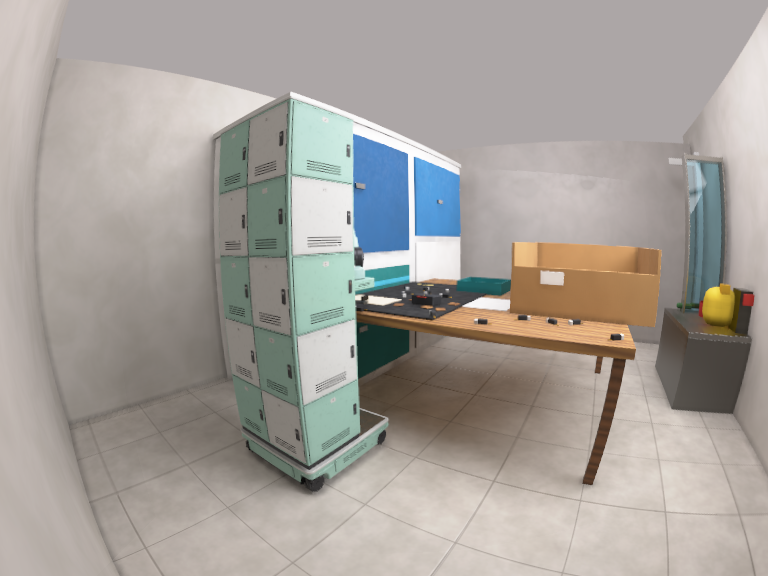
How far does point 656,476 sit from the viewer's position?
1.156m

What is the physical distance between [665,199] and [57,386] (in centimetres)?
589.6

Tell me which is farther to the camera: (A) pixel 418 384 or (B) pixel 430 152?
(B) pixel 430 152

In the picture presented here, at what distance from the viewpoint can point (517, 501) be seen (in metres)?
1.250

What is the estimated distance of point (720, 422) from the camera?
137.5cm

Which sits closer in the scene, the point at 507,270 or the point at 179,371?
the point at 179,371

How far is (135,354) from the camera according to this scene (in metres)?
2.011

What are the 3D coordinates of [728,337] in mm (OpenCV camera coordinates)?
(2379, 342, 1445)

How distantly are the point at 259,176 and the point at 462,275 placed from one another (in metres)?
3.636

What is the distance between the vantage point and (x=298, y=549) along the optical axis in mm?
1017

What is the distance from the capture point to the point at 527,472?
144.8 cm

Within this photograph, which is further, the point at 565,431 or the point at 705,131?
the point at 705,131

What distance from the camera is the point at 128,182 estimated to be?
1.866m

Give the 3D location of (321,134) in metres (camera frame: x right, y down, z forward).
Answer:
(-0.252, -0.619, 1.252)

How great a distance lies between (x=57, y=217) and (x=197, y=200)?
1152 millimetres

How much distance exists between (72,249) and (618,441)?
3.691 m

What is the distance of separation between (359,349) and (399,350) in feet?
1.958

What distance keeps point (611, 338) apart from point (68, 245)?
3.147 m

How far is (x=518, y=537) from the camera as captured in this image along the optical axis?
1.031 metres

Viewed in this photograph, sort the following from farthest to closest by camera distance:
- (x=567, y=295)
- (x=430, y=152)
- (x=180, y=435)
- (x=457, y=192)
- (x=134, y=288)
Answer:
(x=457, y=192)
(x=430, y=152)
(x=134, y=288)
(x=180, y=435)
(x=567, y=295)

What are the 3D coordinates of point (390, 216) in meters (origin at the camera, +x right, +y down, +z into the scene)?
(0.054, -0.595, 2.772)

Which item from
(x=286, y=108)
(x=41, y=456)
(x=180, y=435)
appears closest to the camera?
(x=41, y=456)

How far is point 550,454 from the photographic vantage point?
1567 mm
